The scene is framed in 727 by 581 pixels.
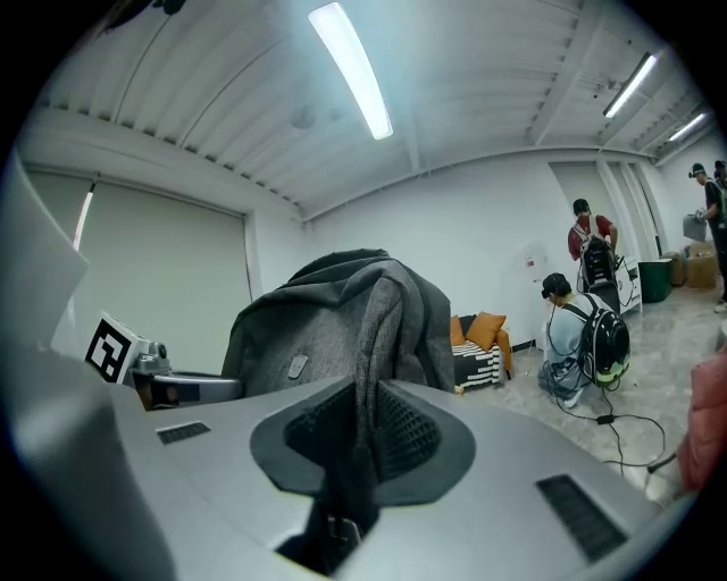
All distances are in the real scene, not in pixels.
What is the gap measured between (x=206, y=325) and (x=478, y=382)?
346.6 centimetres

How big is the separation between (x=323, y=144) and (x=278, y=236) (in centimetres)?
162.2

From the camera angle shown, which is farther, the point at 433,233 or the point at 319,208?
the point at 319,208

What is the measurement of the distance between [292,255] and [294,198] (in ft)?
3.71

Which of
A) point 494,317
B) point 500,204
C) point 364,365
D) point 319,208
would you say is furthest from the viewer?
point 319,208

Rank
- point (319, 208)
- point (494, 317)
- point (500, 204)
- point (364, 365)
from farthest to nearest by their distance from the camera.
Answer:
point (319, 208) > point (500, 204) > point (494, 317) > point (364, 365)

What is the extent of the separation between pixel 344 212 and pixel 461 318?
2.81 meters

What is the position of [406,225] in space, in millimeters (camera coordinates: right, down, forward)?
(711, -1165, 2823)

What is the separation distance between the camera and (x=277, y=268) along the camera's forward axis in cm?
259.1

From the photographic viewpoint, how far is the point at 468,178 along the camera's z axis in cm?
242.1

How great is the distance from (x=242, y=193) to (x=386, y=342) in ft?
9.65

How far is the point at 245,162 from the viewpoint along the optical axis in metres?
1.77

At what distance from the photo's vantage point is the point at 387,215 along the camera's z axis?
2924 mm

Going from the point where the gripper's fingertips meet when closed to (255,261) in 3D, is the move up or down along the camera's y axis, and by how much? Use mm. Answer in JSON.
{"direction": "up", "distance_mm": 516}

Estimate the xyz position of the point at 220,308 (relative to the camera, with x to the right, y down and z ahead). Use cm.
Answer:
(-188.1, 20.5, 186.2)

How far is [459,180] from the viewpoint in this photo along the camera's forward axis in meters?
2.48

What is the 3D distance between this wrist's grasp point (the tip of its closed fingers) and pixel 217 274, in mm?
2671

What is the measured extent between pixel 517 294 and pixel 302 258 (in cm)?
385.0

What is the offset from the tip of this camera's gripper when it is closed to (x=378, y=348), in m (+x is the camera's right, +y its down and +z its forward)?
(0.016, -0.017, 0.000)

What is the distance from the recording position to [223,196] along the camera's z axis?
6.042 feet

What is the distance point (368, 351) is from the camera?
0.11 m

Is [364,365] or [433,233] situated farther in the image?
[433,233]

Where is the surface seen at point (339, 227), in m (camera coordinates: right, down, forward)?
(-0.508, -1.276, 3.236)

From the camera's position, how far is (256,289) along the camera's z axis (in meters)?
2.31

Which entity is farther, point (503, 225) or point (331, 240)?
point (331, 240)

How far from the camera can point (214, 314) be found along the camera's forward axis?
1.76 metres

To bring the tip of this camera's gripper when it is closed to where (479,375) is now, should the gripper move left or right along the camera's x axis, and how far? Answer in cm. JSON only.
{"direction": "right", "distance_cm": 145.1}
